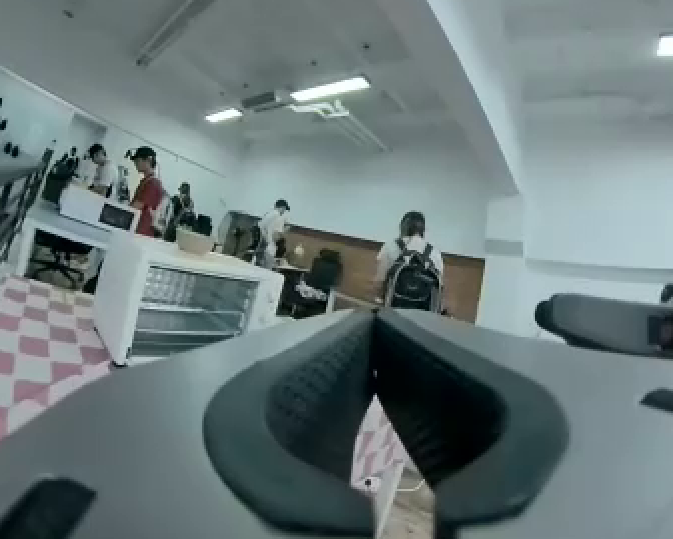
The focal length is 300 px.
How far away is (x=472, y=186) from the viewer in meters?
3.388

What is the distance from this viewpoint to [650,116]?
2002mm

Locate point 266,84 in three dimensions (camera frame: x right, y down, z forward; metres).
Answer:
(-1.249, -2.958, 4.294)

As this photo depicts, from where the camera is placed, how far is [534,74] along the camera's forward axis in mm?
2318

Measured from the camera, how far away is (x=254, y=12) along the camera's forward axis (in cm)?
259.6

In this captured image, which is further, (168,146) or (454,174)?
(168,146)

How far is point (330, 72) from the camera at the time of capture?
11.444ft

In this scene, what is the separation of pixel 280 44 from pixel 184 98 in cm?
316.2

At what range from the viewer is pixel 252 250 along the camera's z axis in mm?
4230

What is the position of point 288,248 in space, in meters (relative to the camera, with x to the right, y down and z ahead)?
(-0.820, -0.341, 5.219)

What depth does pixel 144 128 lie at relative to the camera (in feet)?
15.929

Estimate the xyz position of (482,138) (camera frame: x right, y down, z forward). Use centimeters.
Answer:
(106.5, -90.6, 187.4)

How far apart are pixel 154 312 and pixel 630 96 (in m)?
4.137

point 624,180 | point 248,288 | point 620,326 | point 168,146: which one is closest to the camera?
point 620,326

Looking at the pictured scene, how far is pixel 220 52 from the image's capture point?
3.587 metres

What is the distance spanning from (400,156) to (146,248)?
398.3 cm

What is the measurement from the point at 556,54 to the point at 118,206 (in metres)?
4.315

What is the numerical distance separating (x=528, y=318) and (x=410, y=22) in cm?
313.1

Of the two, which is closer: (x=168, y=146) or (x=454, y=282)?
(x=454, y=282)

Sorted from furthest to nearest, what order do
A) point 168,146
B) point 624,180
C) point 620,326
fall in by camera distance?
point 168,146 → point 624,180 → point 620,326

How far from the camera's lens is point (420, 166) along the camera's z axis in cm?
383.1

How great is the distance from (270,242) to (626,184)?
4.452 metres

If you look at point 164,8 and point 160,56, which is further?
point 160,56
